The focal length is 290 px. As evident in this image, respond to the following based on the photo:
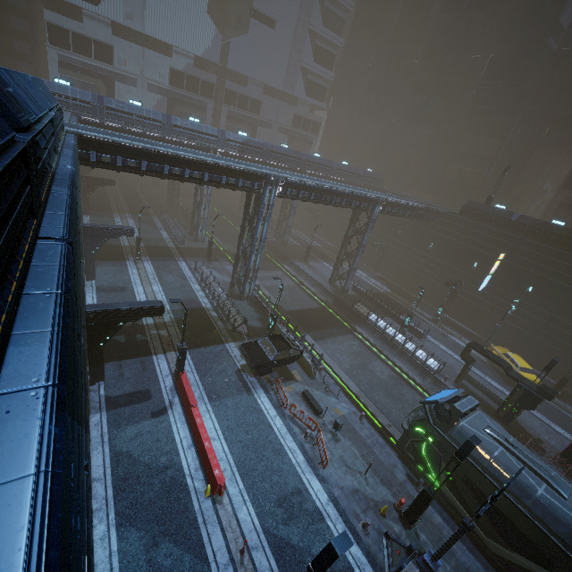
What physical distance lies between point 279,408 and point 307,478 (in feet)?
13.7

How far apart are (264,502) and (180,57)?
61.5 metres

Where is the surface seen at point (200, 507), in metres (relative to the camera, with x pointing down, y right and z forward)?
(9.32, -3.60, 12.05)

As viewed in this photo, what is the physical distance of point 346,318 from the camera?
30812mm

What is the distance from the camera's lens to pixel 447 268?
37719 millimetres

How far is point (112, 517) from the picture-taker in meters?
11.0

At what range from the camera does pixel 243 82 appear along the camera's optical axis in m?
56.0

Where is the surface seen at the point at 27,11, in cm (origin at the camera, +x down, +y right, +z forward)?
(-4513, -4249, 4697)

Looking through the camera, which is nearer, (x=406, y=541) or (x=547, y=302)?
(x=406, y=541)

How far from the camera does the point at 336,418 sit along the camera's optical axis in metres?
18.0

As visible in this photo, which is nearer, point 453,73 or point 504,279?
point 504,279

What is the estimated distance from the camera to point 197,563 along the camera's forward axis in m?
10.5

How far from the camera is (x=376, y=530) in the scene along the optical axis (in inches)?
510

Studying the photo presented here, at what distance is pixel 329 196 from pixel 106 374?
22483 millimetres

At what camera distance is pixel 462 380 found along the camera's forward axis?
25.0 metres

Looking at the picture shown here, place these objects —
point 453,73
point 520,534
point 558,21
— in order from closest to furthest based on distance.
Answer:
point 520,534 < point 558,21 < point 453,73

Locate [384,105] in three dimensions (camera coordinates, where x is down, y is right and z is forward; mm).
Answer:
(-36545, 19942, 57750)

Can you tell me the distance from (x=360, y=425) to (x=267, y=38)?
65.1 meters

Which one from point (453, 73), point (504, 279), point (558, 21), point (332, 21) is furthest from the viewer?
point (332, 21)

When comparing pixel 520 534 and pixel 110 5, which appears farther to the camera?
pixel 110 5

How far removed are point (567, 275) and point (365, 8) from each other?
6853cm

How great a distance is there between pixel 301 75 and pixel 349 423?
66.3m

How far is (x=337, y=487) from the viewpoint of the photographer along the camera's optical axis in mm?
14211
